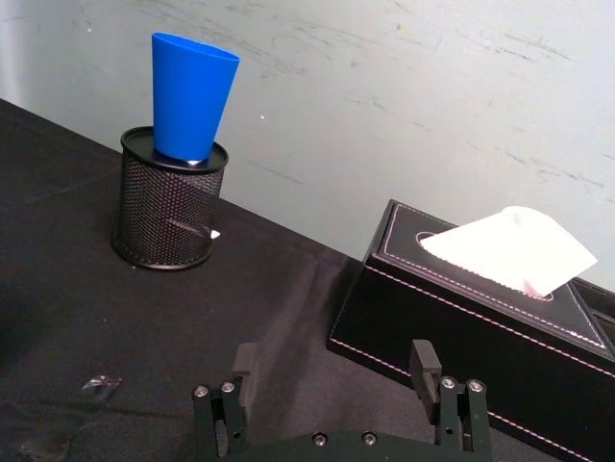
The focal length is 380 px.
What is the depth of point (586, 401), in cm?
25.4
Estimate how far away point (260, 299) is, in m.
0.331
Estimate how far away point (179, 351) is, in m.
0.260
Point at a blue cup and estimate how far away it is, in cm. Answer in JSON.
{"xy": [193, 71], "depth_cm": 25.6}
